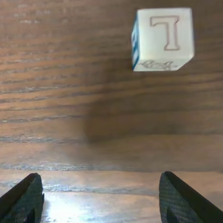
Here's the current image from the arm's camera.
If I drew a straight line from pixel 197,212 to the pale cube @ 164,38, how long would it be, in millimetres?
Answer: roughly 92 mm
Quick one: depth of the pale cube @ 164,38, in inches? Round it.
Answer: roughly 5 in
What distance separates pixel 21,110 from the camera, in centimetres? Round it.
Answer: roughly 15 cm
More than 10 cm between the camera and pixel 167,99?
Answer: yes
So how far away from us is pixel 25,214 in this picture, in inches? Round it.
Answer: roughly 3 in
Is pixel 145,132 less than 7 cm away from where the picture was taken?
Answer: no
